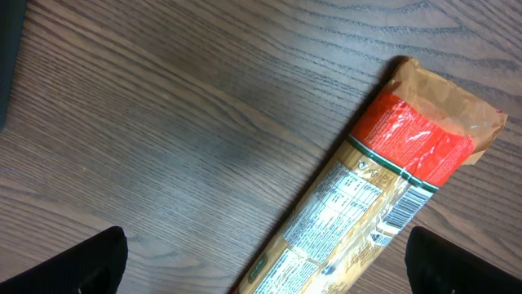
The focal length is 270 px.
Would the barcode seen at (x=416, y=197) mostly fit inside a crop of the image's left half?
Options: yes | no
no
Which of the packet seen at (x=426, y=130) or the barcode leaves more empty space between itself and the top of the image?
Options: the barcode | the packet
the barcode
Scanning this photo from bottom to top, which do you reach first, the barcode or the packet seen at (x=426, y=130)?
Options: the barcode | the packet
the barcode
Which side should I shove the barcode from, left or right, so it slides out of the frame across the closer side edge?
Options: left | right
left
